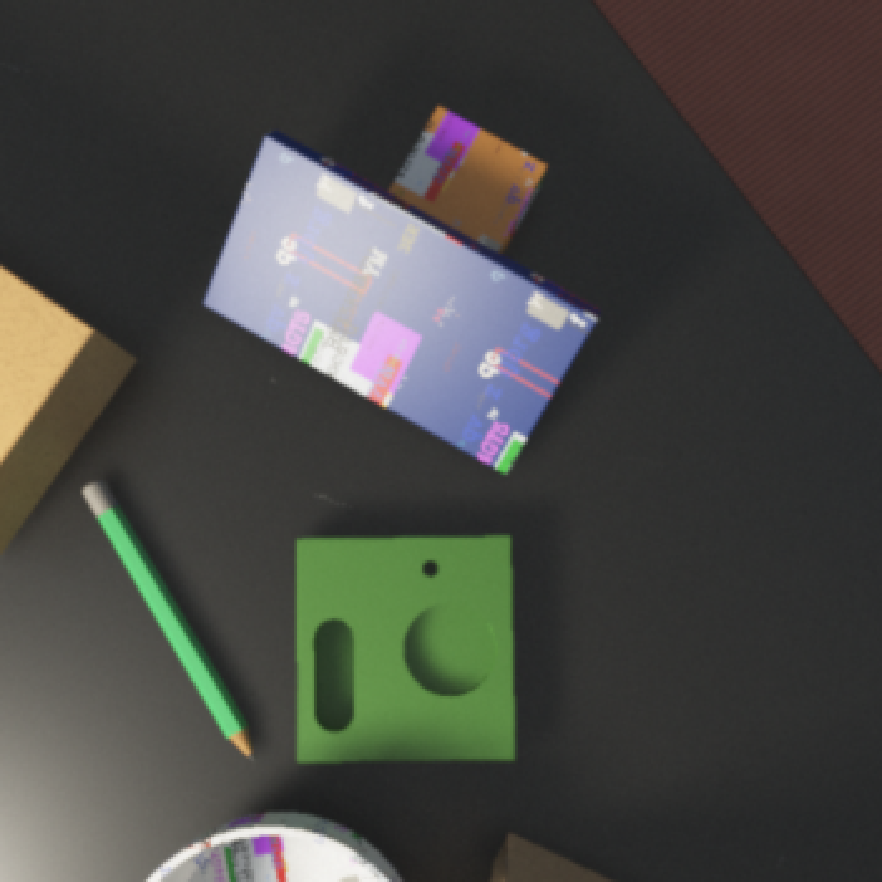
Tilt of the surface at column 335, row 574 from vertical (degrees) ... 90
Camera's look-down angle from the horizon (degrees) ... 84
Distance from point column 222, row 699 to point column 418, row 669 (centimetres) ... 8
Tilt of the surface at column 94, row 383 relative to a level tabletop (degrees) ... 90
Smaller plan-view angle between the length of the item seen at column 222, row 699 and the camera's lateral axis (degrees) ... 59
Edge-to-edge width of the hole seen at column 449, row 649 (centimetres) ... 4
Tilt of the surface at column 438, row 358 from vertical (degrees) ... 55
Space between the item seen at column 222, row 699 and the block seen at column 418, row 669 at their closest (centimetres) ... 2
